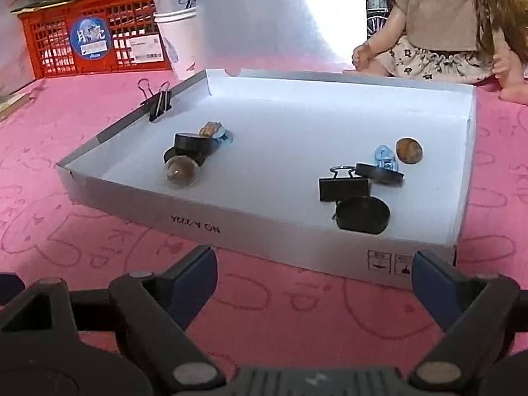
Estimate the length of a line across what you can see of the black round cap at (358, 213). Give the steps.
Actual span ≈ 3.5 cm
Edge pixels: (335, 210), (390, 218)
Span in pixels = √((390 − 335)² + (218 − 210)²) = 56 px
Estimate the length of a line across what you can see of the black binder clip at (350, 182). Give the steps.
Actual span ≈ 3.4 cm
Edge pixels: (318, 186), (369, 180)
Span in pixels = √((369 − 318)² + (186 − 180)²) = 51 px
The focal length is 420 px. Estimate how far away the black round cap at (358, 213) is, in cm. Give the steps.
Distance = focal length × actual span / span in pixels = 420 × 3.5 / 56 = 26.2 cm
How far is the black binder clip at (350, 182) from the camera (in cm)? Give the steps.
Distance = focal length × actual span / span in pixels = 420 × 3.4 / 51 = 28.0 cm
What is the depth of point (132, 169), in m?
0.340
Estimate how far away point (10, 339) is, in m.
0.054
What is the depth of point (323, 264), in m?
0.223
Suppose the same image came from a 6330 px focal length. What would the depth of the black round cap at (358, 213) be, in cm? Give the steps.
Distance = focal length × actual span / span in pixels = 6330 × 3.5 / 56 = 395.6 cm
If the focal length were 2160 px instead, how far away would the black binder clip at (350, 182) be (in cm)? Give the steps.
Distance = focal length × actual span / span in pixels = 2160 × 3.4 / 51 = 144.0 cm
